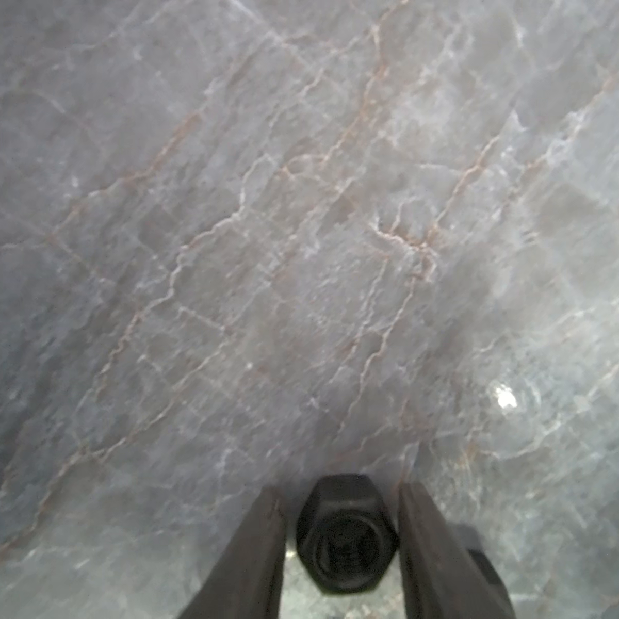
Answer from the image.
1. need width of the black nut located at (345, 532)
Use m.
The black nut located at (345, 532): about 0.024 m.
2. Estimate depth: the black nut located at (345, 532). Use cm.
Estimated at 9.1 cm.
